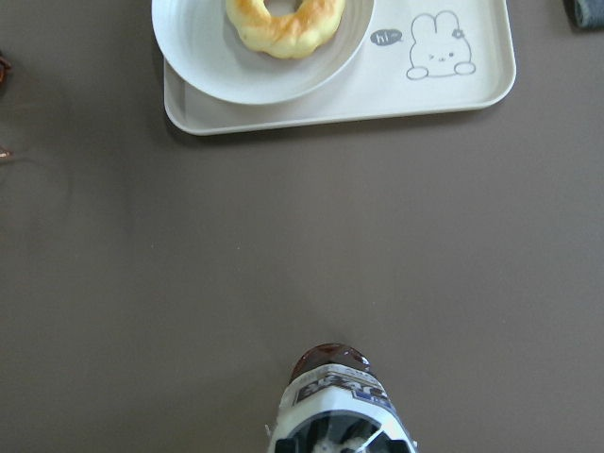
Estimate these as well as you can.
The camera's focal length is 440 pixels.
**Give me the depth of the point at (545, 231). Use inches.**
14.1 inches.

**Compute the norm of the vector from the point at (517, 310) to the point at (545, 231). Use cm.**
6.9 centimeters.

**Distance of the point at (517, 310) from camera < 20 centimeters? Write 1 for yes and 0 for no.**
0

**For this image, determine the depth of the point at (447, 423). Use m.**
0.340 meters.

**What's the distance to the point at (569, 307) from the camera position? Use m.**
0.346 meters.

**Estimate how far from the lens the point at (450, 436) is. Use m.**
0.339 meters.

